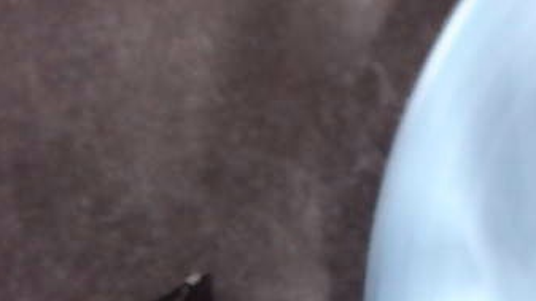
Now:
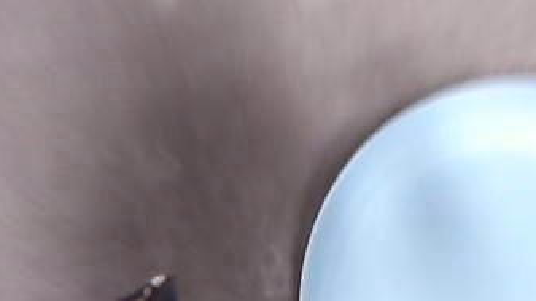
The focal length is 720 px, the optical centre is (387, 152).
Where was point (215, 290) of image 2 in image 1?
[248, 142]
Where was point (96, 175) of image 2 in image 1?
out of view
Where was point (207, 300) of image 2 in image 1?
[229, 160]
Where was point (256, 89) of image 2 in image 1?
out of view
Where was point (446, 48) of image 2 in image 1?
out of view
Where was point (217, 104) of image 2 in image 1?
out of view
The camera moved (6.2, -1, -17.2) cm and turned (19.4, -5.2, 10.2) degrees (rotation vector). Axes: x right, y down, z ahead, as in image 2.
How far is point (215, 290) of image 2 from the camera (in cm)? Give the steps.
Same point in image 1: (248, 142)
Lens distortion: small
Corrected for the turn = (248, 142) rotated by (-19.4, 5.2, -10.2) degrees = (332, 412)
Shift in y = 412 − 290 = 122 px
Pixels from centre = 412 − 152 = 260 px
Depth = (focal length × move down − pixels from centre × move ahead) / shift = (720 × (-1) − 260 × (-17.2)) / 122 = (-720 − (-4472)) / 122 = 3752 / 122 = 30.8 cm
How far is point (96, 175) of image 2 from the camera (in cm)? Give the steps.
Same point in image 1: out of view, so can't triangulate
Depth ≈ 31.7 cm
